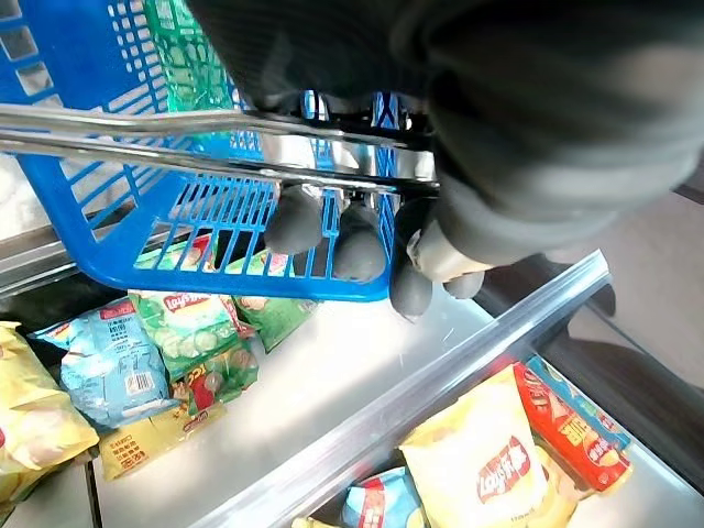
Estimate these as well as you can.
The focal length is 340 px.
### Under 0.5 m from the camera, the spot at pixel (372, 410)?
yep

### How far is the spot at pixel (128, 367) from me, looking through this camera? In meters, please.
0.522

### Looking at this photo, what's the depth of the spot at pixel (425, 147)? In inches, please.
4.1

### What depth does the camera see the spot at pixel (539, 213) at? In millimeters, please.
65

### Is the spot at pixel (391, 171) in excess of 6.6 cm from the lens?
yep

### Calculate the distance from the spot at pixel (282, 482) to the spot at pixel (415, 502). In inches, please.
8.0

